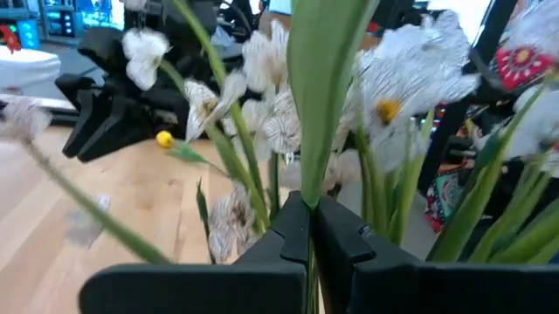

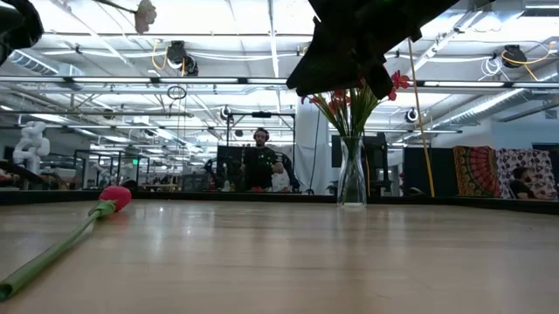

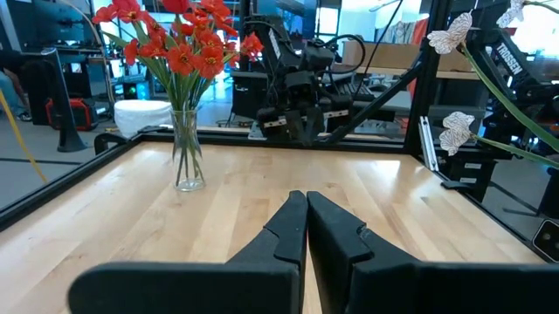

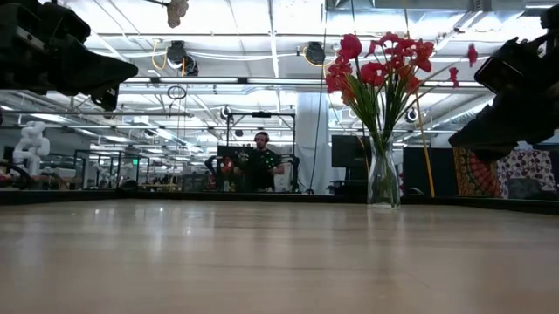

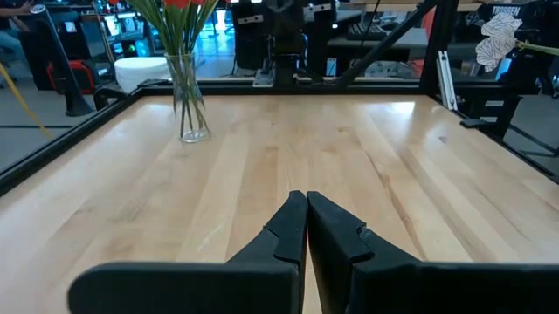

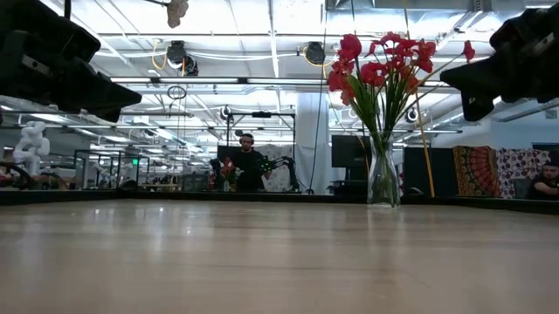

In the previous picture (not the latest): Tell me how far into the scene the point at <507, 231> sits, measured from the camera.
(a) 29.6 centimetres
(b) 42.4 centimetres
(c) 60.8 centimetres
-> a
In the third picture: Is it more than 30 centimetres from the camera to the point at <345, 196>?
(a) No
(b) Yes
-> b
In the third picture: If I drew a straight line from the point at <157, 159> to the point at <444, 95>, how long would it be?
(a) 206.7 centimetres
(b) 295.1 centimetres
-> b
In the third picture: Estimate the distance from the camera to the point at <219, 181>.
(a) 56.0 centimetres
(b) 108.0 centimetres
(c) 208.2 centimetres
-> a
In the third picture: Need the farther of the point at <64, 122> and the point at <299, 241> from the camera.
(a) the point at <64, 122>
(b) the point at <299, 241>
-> a
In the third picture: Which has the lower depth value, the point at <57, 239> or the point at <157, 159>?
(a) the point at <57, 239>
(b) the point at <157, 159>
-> a
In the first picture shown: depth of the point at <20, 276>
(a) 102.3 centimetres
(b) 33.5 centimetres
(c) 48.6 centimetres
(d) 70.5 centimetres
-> b
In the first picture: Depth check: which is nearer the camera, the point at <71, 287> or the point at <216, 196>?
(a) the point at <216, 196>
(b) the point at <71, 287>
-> b
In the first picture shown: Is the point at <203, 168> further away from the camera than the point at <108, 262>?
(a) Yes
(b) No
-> a
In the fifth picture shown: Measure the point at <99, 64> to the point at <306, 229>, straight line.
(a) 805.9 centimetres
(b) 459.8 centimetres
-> b
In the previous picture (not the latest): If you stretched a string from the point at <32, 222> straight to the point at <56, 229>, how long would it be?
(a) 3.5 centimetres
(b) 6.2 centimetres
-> a
